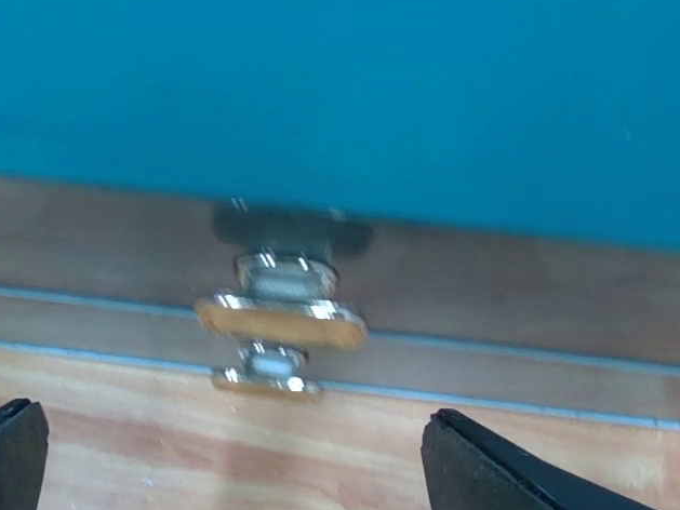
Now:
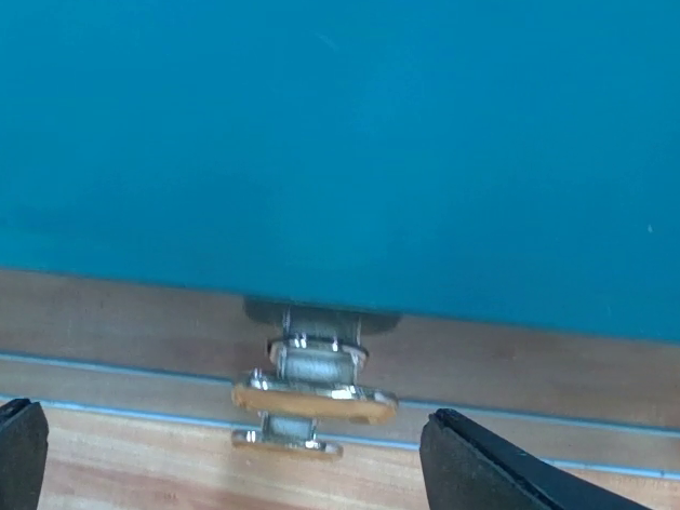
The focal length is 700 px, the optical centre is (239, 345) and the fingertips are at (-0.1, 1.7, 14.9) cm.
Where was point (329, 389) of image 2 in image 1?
[297, 305]
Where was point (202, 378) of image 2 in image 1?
[177, 309]
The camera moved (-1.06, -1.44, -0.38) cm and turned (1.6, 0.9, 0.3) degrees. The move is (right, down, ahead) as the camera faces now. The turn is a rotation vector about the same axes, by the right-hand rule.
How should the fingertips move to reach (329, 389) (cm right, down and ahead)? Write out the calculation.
Match in image 1: (297, 305)
Lens distortion: small
Without the rotation = (297, 305) rotated by (-1.6, -0.9, -0.3) degrees = (286, 324)
Shift in y = 324 - 389 = -65 px
Pixels from centre = 324 - 345 = -21 px
Depth = (focal length * move down - pixels from centre * move ahead) / shift = (700 * (-1.44) - (-21) * (-0.38)) / (-65) = (-1008 - 7.98) / (-65) = -1015.98 / (-65) = 15.6 cm
Right of the camera = (x - centre x) * depth / focal length = (329 - 239) * 15.6 / 700 = 2.0 cm
Down from the camera = (y - centre y) * depth / focal length = (389 - 345) * 15.6 / 700 = 1.0 cm
Offset = (right, down, depth) - fingertips = (2.0, 1.0, 15.6) - (-0.1, 1.7, 14.9) = (2.1, -0.7, 0.7) cm
Would the fingertips close on that exact spot? maybe
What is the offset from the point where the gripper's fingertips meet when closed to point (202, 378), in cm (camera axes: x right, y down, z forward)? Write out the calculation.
Match in image 1: (177, 309)
Lens distortion: small
Without the rotation = (177, 309) rotated by (-1.6, -0.9, -0.3) degrees = (166, 329)
Shift in y = 329 - 378 = -49 px
Pixels from centre = 329 - 345 = -16 px
Depth = (focal length * move down - pixels from centre * move ahead) / shift = (700 * (-1.44) - (-16) * (-0.38)) / (-49) = (-1008 - 6.08) / (-49) = -1014.08 / (-49) = 20.7 cm
Right of the camera = (x - centre x) * depth / focal length = (202 - 239) * 20.7 / 700 = -1.1 cm
Down from the camera = (y - centre y) * depth / focal length = (378 - 345) * 20.7 / 700 = 1.0 cm
Offset = (right, down, depth) - fingertips = (-1.1, 1.0, 20.7) - (-0.1, 1.7, 14.9) = (-1.0, -0.7, 5.8) cm
Would the fingertips close on that exact spot? no
